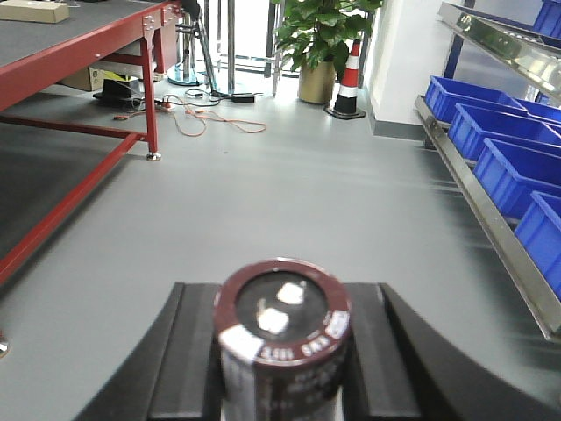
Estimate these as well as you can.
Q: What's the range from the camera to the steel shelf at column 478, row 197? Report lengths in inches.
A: From the viewpoint of this photo, the steel shelf at column 478, row 197 is 67.3 inches away.
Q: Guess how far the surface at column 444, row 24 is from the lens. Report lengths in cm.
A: Measured from the camera, the surface at column 444, row 24 is 243.9 centimeters away.
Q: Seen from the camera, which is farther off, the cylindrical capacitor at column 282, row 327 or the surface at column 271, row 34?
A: Of the two, the cylindrical capacitor at column 282, row 327 and the surface at column 271, row 34, the farther is the surface at column 271, row 34.
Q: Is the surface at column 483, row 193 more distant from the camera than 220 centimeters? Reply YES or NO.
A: NO
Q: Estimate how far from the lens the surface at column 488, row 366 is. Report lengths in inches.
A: The z-distance from the camera to the surface at column 488, row 366 is 56.7 inches.
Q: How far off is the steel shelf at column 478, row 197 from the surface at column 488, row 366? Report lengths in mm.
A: The vector from the surface at column 488, row 366 to the steel shelf at column 478, row 197 has a length of 622 millimeters.
